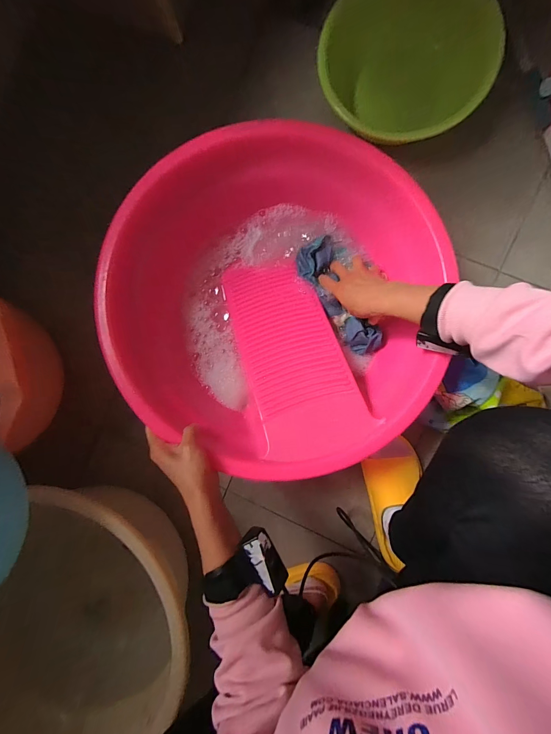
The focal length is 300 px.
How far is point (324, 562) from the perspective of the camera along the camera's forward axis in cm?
59.6

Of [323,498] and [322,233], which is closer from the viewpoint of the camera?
[322,233]

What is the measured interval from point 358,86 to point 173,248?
0.460 metres

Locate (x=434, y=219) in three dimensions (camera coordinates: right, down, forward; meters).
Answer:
(0.223, -0.206, 0.417)

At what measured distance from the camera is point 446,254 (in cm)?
41.6

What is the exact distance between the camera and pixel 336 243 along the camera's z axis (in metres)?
0.514

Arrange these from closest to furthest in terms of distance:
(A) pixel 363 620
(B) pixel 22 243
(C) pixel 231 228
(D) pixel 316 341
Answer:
(A) pixel 363 620 < (D) pixel 316 341 < (C) pixel 231 228 < (B) pixel 22 243

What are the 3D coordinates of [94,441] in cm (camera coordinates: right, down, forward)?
(-38.8, 16.1, 63.5)

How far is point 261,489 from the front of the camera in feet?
1.991

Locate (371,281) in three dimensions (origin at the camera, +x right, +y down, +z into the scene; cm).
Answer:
(14.1, -12.5, 43.7)

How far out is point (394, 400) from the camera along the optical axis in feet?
1.397

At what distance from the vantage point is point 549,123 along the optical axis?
51.5 cm

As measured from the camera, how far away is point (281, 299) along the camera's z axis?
1.719 feet

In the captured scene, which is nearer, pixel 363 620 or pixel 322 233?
pixel 363 620

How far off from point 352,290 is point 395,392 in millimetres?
166

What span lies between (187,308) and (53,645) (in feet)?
2.242

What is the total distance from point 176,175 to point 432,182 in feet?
1.566

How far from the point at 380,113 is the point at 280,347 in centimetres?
50.4

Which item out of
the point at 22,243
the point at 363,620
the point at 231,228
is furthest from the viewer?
the point at 22,243

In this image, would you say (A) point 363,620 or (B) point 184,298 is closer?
(A) point 363,620

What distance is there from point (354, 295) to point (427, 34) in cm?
45.8

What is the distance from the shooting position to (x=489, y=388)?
18.60 inches

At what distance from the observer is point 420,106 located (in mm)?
553
